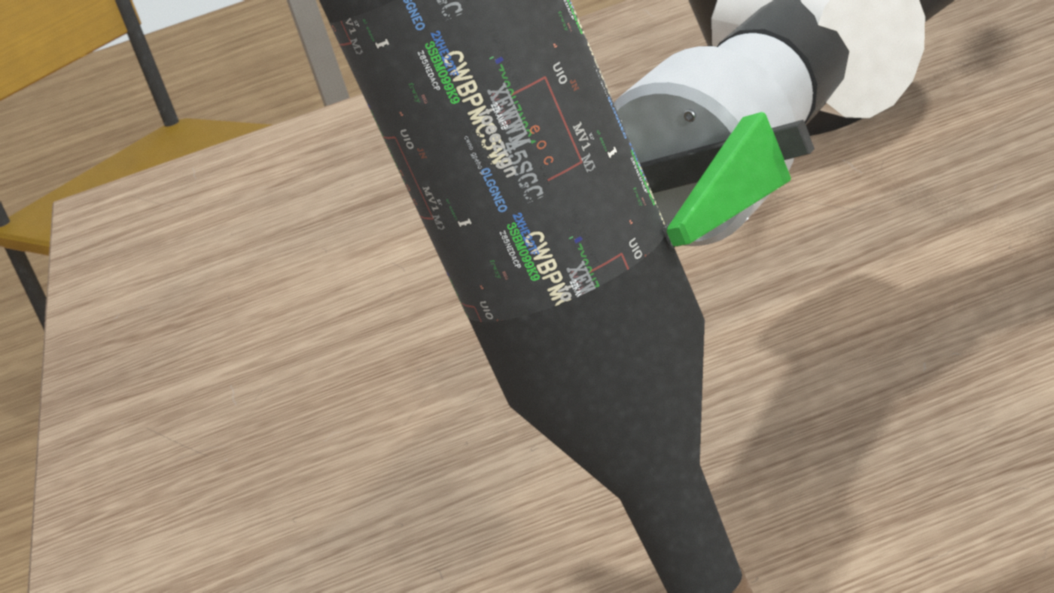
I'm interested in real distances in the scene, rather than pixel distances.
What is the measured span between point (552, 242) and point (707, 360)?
0.919ft

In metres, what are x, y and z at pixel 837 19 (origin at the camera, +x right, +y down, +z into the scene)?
(0.137, -0.122, 0.694)

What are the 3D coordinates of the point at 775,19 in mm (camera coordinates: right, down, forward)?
(108, -120, 682)

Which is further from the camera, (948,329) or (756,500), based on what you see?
(948,329)

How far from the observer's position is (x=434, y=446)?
0.769m

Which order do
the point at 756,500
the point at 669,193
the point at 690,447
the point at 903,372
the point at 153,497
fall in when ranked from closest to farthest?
the point at 690,447 → the point at 669,193 → the point at 756,500 → the point at 903,372 → the point at 153,497

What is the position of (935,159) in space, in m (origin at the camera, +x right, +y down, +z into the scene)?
(0.231, -0.077, 0.890)

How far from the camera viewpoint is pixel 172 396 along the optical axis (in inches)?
35.09

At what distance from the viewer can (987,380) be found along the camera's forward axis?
2.272ft

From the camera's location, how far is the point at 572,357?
51.8cm

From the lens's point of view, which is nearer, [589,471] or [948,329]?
[589,471]

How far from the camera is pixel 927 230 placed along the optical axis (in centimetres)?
82.2

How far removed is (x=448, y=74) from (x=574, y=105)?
4.3cm

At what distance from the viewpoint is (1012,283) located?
29.75 inches

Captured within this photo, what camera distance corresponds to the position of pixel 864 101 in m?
0.716

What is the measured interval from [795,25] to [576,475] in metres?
0.222

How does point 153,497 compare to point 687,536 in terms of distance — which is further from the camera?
point 153,497

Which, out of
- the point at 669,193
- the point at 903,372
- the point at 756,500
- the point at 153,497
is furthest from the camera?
the point at 153,497

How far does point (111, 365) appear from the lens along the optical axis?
0.948 metres

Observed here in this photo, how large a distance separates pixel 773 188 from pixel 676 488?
11.5 centimetres

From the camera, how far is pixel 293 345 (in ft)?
2.973

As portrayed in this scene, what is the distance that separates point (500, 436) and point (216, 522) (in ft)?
0.472

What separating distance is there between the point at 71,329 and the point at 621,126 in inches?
23.14
